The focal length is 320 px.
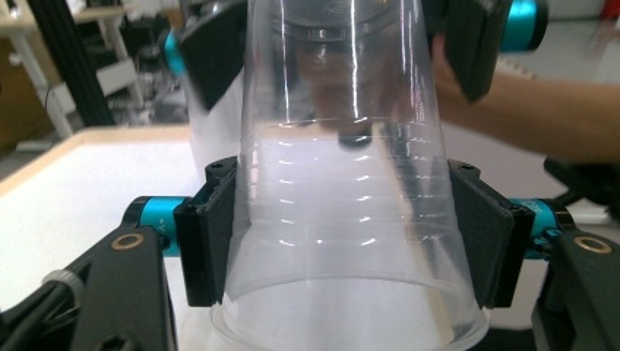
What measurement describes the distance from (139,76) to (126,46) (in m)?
0.27

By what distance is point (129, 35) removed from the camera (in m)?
2.74

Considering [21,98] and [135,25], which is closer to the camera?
[21,98]

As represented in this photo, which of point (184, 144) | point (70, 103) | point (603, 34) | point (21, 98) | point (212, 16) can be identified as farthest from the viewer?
point (603, 34)

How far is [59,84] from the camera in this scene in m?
1.90

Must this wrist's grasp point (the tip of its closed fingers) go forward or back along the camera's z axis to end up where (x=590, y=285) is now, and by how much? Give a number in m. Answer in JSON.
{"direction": "back", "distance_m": 0.057}

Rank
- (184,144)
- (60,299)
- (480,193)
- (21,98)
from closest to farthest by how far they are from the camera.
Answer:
(60,299) < (480,193) < (184,144) < (21,98)

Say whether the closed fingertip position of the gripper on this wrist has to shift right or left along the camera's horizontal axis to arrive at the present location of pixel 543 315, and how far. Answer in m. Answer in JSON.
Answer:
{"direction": "right", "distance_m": 0.040}

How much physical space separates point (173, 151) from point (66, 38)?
3.110 feet

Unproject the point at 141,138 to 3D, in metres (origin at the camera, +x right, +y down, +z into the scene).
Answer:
(-0.309, -0.068, 0.577)

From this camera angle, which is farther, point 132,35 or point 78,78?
point 132,35

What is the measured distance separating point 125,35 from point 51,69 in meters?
1.05

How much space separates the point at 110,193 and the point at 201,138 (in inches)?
7.46

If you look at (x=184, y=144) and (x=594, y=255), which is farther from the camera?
(x=184, y=144)

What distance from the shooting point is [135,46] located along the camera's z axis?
281.8 centimetres

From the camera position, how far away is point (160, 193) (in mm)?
402

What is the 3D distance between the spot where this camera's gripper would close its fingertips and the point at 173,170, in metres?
0.40

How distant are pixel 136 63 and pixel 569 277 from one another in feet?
10.91

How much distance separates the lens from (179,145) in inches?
20.67

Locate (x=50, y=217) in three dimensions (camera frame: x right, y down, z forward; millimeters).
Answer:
(-306, 49, 370)

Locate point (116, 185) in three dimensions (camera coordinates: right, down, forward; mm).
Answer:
(-261, 13, 425)

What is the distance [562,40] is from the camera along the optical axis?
3.73 metres

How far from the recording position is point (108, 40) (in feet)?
8.38

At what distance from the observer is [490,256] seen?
0.08 metres

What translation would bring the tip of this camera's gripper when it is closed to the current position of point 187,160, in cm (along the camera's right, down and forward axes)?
(-19.3, -3.1, 36.3)

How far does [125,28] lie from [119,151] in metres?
2.81

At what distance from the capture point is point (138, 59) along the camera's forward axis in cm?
280.0
